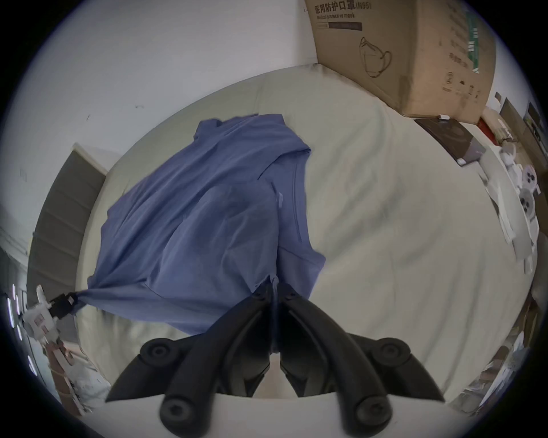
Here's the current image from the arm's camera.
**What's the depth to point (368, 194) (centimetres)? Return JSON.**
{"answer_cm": 19.6}

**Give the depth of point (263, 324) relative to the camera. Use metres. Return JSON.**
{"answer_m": 0.075}

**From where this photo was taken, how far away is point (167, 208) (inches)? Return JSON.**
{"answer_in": 10.9}

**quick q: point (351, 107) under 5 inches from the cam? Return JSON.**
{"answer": false}

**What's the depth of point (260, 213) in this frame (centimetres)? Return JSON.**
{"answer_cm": 21.6}

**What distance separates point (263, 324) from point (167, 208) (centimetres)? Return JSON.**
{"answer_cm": 29.8}

